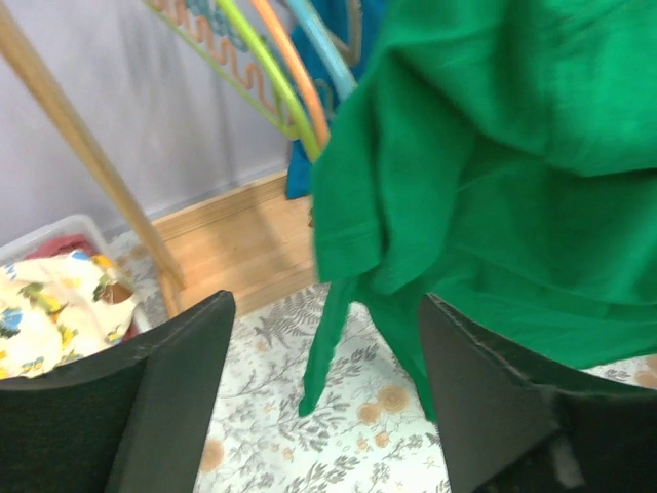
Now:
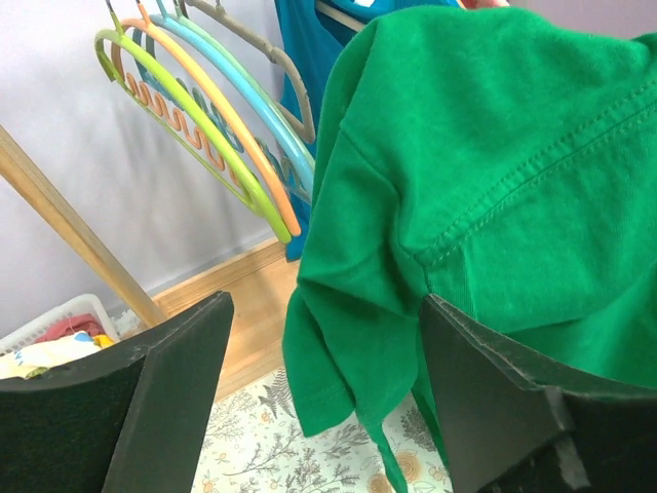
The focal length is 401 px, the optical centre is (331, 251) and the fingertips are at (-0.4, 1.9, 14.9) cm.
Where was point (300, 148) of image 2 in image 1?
[343, 69]
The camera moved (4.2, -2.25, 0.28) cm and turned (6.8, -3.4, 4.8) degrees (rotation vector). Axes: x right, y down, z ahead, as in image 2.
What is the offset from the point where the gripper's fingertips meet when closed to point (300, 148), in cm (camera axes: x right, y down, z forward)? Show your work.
Same point in image 1: (343, 69)
Lens distortion: small
Corrected for the turn = (343, 69) rotated by (-6.8, 3.4, -4.8) degrees = (353, 122)
Shift in x = 353 - 300 = 53 px
Pixels from centre = 353 - 331 = 22 px
Depth = (focal length · move right - pixels from centre · move ahead) / shift = (401 · 4.2 - 22 · 0.28) / 53 = (1684.2 - 6.16) / 53 = 1678.04 / 53 = 31.7 cm
Right of the camera = (x - centre x) · depth / focal length = (300 - 331) · 31.7 / 401 = -2.5 cm
Down from the camera = (y - centre y) · depth / focal length = (148 - 251) · 31.7 / 401 = -8.1 cm
From the fingertips = (right, down, depth) - fingertips = (-2.5, -8.1, 31.7) - (-0.4, 1.9, 14.9) = (-2.1, -10.0, 16.8) cm
Between the fingers? no
